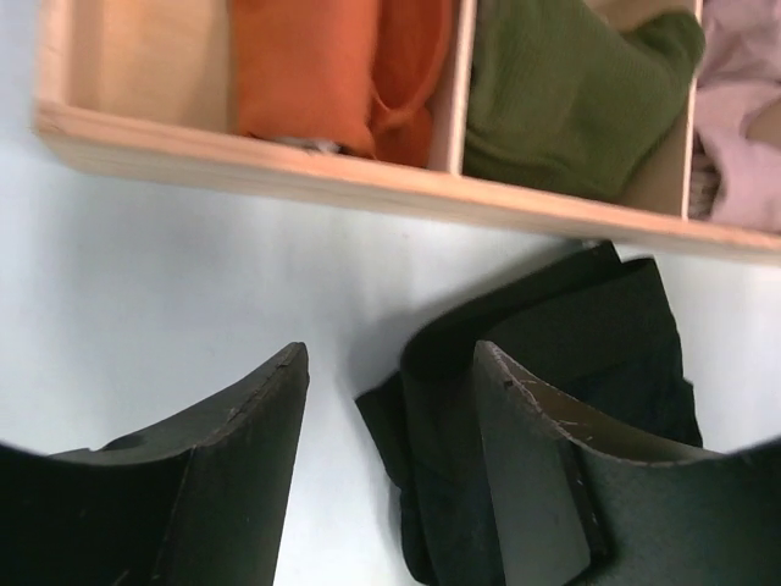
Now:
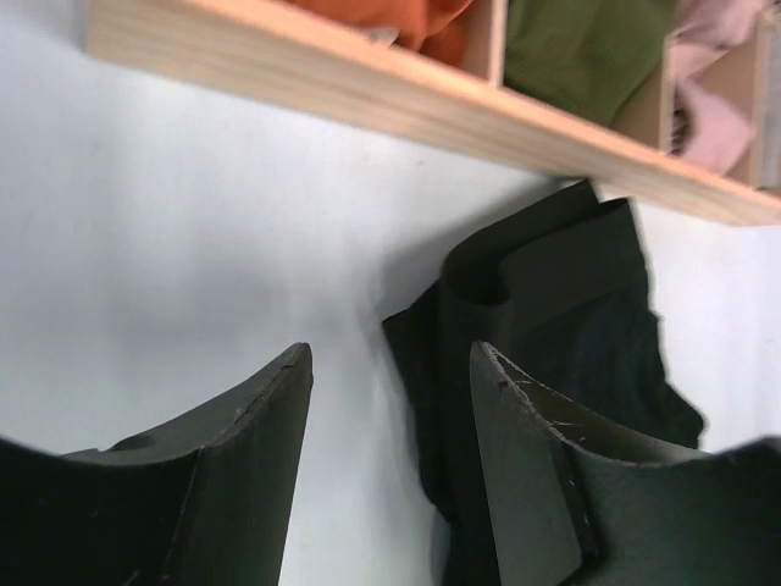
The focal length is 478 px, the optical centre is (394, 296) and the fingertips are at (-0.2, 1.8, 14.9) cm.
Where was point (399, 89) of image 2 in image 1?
[348, 187]
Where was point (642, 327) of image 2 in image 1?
[668, 396]
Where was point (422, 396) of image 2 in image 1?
[399, 472]
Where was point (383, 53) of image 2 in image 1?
[324, 160]
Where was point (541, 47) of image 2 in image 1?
[522, 121]
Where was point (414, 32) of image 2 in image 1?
[348, 143]
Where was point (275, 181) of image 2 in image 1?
[244, 261]
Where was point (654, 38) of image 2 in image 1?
[663, 97]
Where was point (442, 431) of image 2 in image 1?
[419, 511]
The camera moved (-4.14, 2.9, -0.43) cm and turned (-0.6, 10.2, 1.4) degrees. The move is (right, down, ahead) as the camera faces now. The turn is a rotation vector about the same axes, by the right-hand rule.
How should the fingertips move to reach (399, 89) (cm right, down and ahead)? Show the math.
Same point in image 1: (348, 187)
Lens distortion: small
With the camera's turn undone = (348, 187) rotated by (0.6, -10.2, -1.4) degrees = (257, 180)
Parallax in x = 257 - 399 = -142 px
Pixels from centre = 257 - 394 = -137 px
Depth = (focal length * move right - pixels from centre * move ahead) / parallax = (478 * (-4.14) - (-137) * (-0.43)) / (-142) = (-1978.92 - 58.91) / (-142) = -2037.83 / (-142) = 14.4 cm
Right of the camera = (x - centre x) * depth / focal length = (399 - 394) * 14.4 / 478 = 0.2 cm
Down from the camera = (y - centre y) * depth / focal length = (89 - 296) * 14.4 / 478 = -6.2 cm
Offset = (right, down, depth) - fingertips = (0.2, -6.2, 14.4) - (-0.2, 1.8, 14.9) = (0.4, -8.0, -0.5) cm
Between the fingers? no
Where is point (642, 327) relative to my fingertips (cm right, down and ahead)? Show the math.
Same point in image 1: (668, 396)
Lens distortion: small
With the camera's turn undone = (668, 396) rotated by (0.6, -10.2, -1.4) degrees = (566, 378)
Parallax in x = 566 - 642 = -76 px
Pixels from centre = 566 - 394 = 172 px
Depth = (focal length * move right - pixels from centre * move ahead) / parallax = (478 * (-4.14) - 172 * (-0.43)) / (-76) = (-1978.92 - (-73.96)) / (-76) = -1904.96 / (-76) = 25.1 cm
Right of the camera = (x - centre x) * depth / focal length = (642 - 394) * 25.1 / 478 = 13.0 cm
Down from the camera = (y - centre y) * depth / focal length = (327 - 296) * 25.1 / 478 = 1.6 cm
Offset = (right, down, depth) - fingertips = (13.0, 1.6, 25.1) - (-0.2, 1.8, 14.9) = (13.2, -0.2, 10.2) cm
Between the fingers? no
